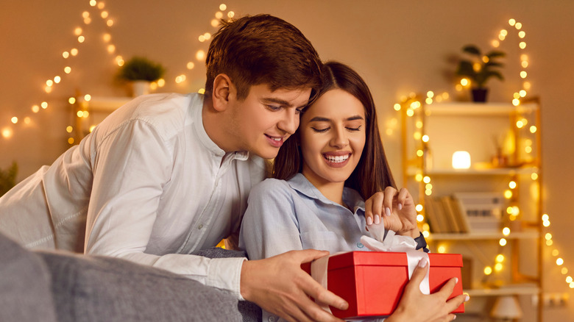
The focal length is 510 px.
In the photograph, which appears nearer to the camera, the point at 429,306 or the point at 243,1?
the point at 429,306

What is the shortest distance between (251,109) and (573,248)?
11.3 ft

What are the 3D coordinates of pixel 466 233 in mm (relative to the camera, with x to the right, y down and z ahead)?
(1202, 484, 3381)

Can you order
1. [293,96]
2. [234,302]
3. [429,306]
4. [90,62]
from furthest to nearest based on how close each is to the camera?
[90,62] → [293,96] → [429,306] → [234,302]

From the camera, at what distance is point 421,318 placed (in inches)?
35.1

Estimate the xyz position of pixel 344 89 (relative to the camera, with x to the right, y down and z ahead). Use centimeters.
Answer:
(16, -20, 139)

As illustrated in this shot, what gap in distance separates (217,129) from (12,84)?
8.39 feet

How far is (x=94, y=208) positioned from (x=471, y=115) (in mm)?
3299

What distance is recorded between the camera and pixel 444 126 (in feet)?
12.4

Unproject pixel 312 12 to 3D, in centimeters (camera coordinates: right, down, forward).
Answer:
(18, -107, 367)

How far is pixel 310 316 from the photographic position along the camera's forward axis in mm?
891

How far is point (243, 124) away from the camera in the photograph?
1.28 m

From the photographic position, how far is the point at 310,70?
49.3 inches

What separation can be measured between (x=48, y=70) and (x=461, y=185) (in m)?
2.98

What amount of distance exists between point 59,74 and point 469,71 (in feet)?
9.18

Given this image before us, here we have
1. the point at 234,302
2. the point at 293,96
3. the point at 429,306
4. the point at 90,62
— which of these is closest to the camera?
the point at 234,302

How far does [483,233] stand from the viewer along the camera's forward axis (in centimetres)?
342

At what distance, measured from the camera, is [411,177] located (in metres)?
3.67

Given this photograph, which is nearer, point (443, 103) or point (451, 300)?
point (451, 300)

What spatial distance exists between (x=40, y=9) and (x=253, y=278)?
3119 mm

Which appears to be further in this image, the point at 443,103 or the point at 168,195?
the point at 443,103

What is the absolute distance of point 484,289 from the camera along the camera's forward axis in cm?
340

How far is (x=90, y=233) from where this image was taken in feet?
3.41
